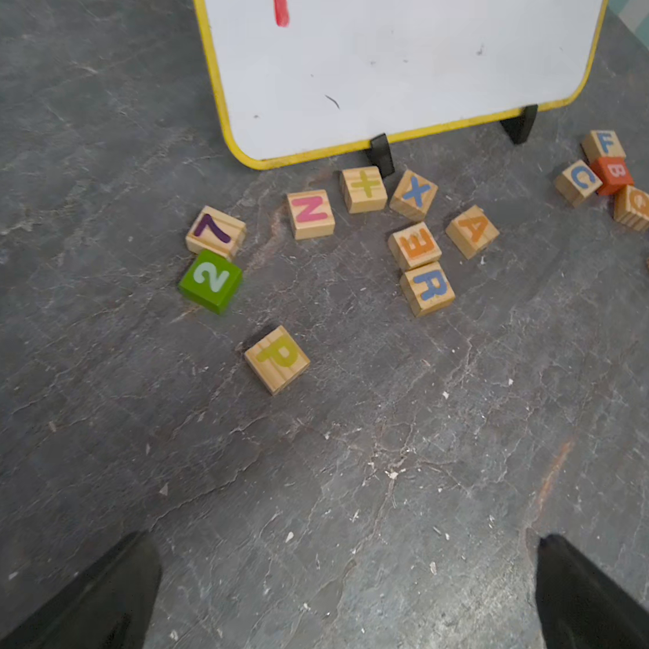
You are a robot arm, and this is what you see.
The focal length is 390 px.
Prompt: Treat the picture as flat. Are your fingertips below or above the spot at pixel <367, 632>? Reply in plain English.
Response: In the picture, the fingertips are above the spot at pixel <367, 632>.

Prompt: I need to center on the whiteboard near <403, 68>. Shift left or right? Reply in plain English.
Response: Right, I think.

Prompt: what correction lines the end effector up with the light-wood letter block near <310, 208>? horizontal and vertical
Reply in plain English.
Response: Just 1.0 inches to the left and 1.5 inches up.

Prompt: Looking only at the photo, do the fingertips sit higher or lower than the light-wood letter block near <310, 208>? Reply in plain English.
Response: In the photo, the fingertips appear lower than the light-wood letter block near <310, 208>.

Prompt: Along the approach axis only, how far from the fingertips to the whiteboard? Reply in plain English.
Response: Still 10.9 inches.

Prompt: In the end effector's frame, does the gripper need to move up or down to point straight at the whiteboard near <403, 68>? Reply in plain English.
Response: For pointing at the whiteboard near <403, 68>, the required vertical shift in the end effector's frame is up.

